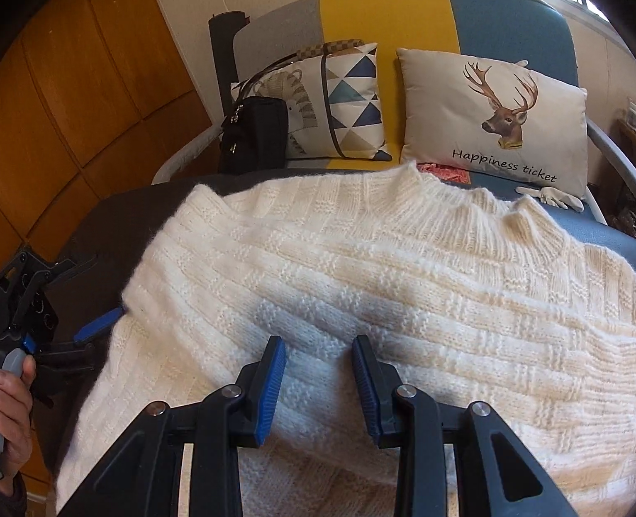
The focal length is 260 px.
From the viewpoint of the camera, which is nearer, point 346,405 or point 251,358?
point 346,405

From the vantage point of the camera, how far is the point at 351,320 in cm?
12.1

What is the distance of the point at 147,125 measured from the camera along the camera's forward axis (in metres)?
0.89

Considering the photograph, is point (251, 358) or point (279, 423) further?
point (251, 358)

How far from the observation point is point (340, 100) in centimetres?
53.2

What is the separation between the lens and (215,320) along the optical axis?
0.13 meters

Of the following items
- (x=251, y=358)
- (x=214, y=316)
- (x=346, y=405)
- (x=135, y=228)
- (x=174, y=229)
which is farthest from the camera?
(x=135, y=228)

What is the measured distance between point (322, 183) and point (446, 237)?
11.3 cm

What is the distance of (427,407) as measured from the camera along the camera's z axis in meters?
0.06

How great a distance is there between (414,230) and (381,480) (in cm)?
15.0

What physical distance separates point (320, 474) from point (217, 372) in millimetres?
72

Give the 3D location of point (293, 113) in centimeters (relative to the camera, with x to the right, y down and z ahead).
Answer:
(-6.5, -39.2, 60.7)

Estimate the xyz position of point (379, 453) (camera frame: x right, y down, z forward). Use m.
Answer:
(0.024, 0.075, 0.076)

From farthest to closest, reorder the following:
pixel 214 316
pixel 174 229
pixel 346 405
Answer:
1. pixel 174 229
2. pixel 214 316
3. pixel 346 405

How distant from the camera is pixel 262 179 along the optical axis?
0.29 meters

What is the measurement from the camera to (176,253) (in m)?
0.18

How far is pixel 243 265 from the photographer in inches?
6.16

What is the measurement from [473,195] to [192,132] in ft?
4.65

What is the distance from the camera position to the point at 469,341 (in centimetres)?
9.7

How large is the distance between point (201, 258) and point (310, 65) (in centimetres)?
61.0

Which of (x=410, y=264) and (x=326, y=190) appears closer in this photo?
(x=410, y=264)

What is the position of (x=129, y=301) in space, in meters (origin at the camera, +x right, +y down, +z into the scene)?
(-0.153, 0.032, 0.164)

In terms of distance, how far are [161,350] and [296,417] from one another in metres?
0.11
